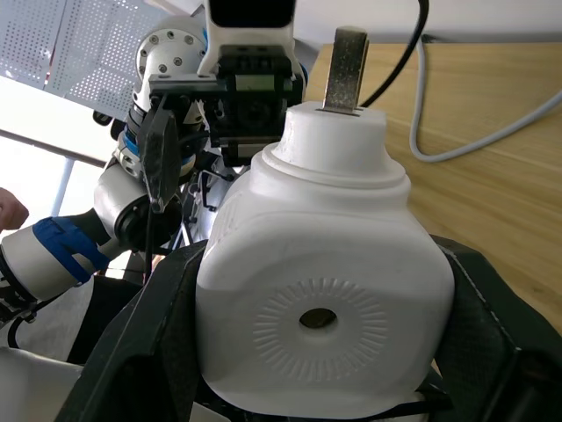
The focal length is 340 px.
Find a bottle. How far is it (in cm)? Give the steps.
Location: (325, 286)
Opposite edges: (206, 247), (452, 278)
Size in pixels = √((452 - 206)² + (278 - 247)²) = 248 px
Physical size ≈ 5.3 cm
Depth = focal length × physical size / size in pixels = 340 × 5.3 / 248 = 7.3 cm
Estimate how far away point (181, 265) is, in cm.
8.0
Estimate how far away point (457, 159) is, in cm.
34.5
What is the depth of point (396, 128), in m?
0.434
